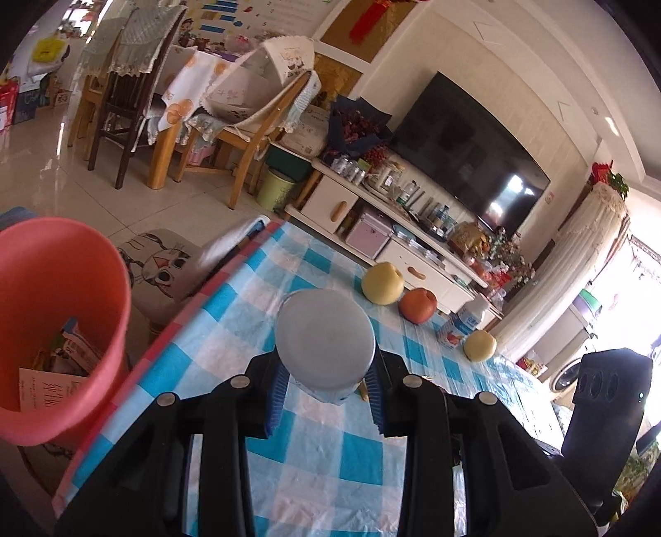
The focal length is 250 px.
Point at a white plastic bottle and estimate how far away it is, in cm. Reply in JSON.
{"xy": [326, 335], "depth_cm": 8.4}
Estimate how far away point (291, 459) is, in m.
0.176
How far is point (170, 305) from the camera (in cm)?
42.4
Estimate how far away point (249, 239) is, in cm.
42.6
